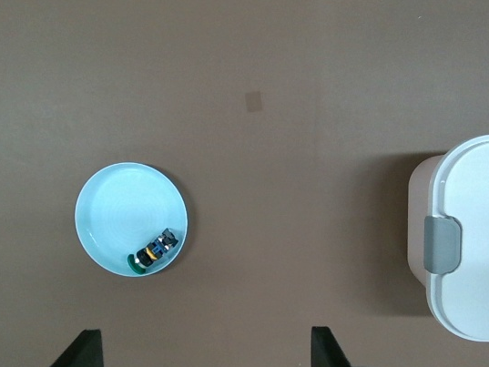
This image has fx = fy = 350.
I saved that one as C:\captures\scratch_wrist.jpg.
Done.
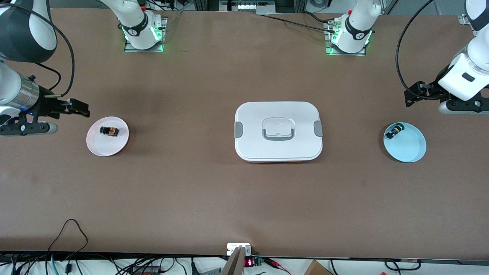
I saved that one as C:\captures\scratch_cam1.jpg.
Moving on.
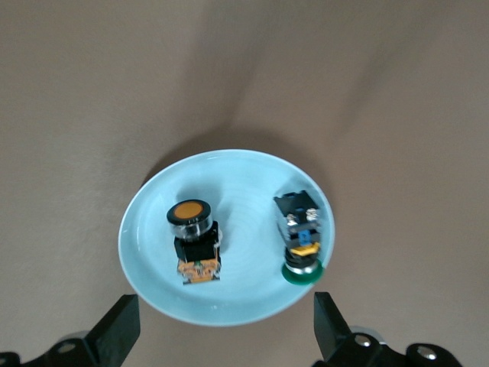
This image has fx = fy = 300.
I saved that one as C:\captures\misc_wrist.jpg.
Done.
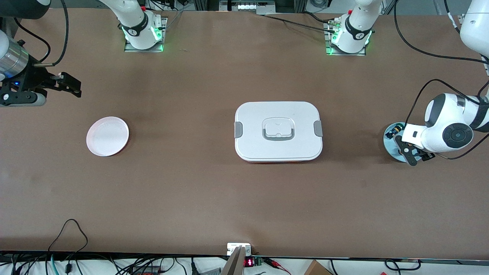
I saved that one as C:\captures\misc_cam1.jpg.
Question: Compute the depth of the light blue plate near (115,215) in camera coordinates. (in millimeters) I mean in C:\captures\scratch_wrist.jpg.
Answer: 573

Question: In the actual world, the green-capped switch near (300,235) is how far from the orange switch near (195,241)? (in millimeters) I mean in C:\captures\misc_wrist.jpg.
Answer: 84

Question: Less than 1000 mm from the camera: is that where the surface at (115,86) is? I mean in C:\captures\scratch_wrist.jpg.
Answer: Yep

